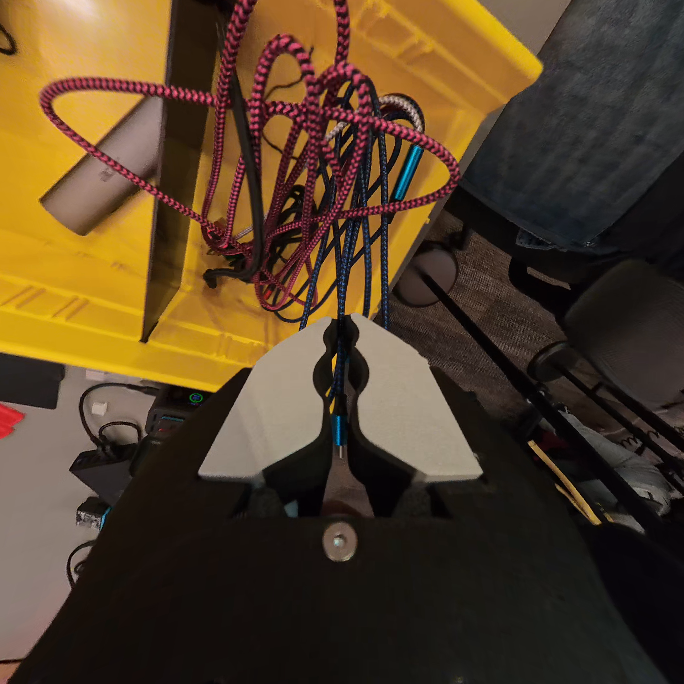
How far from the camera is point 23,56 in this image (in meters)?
0.158

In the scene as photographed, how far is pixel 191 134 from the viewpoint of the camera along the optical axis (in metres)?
0.162

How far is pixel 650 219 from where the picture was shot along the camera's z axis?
0.270 metres

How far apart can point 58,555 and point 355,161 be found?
30.55 inches

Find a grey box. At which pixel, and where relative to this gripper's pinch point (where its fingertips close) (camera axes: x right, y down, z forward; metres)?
(100, 174), offset (-0.151, -0.095, 0.037)

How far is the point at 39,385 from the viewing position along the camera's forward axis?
0.298m

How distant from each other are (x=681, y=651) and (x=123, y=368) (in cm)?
37.9

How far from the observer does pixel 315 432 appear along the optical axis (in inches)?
2.84

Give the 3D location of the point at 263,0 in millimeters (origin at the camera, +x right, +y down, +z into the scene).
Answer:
(-41, -175, 147)

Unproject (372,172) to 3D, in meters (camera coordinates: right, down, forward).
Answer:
(0.021, -0.115, 0.195)

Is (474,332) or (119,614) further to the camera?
(474,332)

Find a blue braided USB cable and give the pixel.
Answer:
[364, 237]

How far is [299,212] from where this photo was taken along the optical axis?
0.198 metres

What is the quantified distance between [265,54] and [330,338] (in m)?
0.092

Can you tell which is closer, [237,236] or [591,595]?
[591,595]

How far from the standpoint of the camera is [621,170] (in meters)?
0.235

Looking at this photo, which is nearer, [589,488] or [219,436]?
[219,436]

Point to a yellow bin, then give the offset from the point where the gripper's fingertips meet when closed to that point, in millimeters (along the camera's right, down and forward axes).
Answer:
(425, 48), offset (36, -118, -18)

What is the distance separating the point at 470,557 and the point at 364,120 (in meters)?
0.115

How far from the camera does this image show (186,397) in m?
0.302

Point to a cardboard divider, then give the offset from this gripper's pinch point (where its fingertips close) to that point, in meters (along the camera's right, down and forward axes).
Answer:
[177,148], offset (-0.085, -0.090, 0.006)
